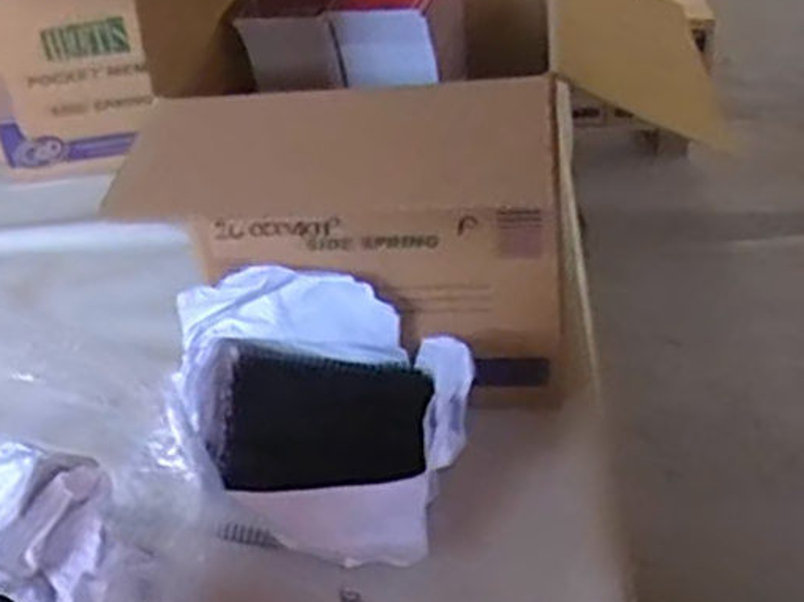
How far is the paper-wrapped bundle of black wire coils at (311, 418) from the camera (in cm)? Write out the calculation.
Opposite edges: (173, 412), (468, 412)
True size ≈ 21.5 cm
Apparent size = 468 - 173 = 295 px
Focal length ≈ 990 px
Distance = focal length × true size / apparent size = 990 × 21.5 / 295 = 72.2 cm
